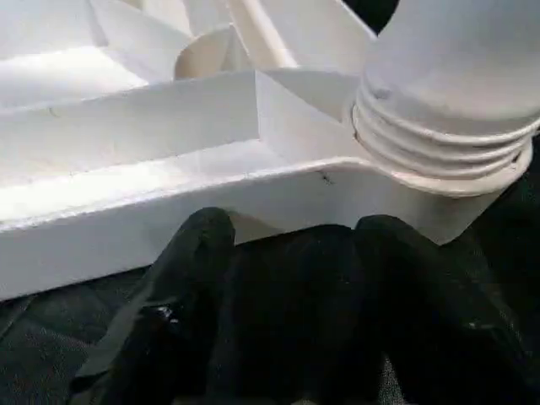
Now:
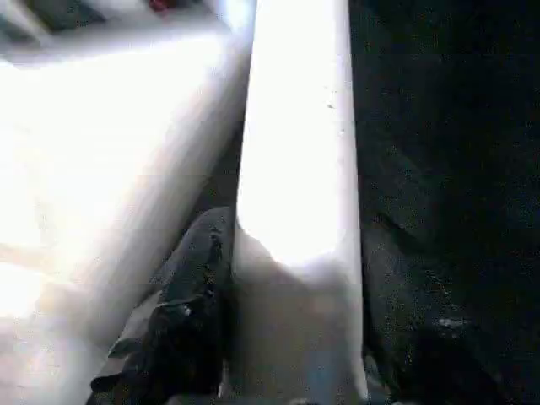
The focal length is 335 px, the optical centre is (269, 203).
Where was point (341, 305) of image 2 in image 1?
moved
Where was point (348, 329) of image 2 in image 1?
moved
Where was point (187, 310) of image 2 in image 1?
on the gripper
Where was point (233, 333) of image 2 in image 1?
moved
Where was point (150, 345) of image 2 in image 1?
on the gripper
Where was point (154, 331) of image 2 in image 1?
on the gripper
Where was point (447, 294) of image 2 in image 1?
on the gripper
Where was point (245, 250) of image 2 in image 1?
moved
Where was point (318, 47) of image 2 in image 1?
out of view
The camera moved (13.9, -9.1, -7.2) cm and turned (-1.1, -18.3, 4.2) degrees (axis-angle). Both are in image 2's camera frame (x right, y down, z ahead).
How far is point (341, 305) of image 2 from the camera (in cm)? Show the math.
Match in image 1: it moved, so can't triangulate
Depth ≈ 8.1 cm
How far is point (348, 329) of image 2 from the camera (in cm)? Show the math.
Match in image 1: it moved, so can't triangulate
Depth ≈ 7.9 cm
